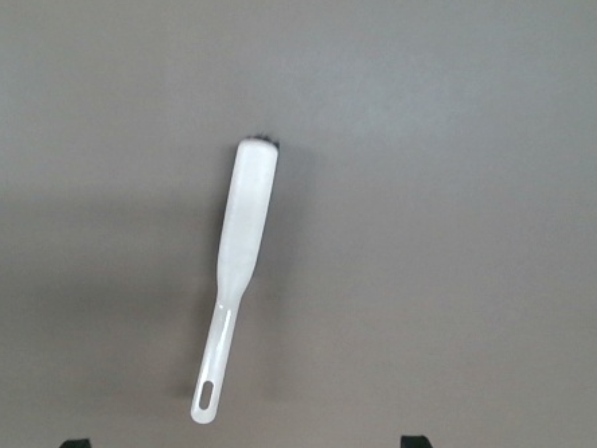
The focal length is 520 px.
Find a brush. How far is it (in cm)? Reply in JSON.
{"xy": [245, 234], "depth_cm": 50.6}
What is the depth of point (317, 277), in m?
0.560
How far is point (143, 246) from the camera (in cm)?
55.6
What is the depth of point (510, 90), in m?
0.516
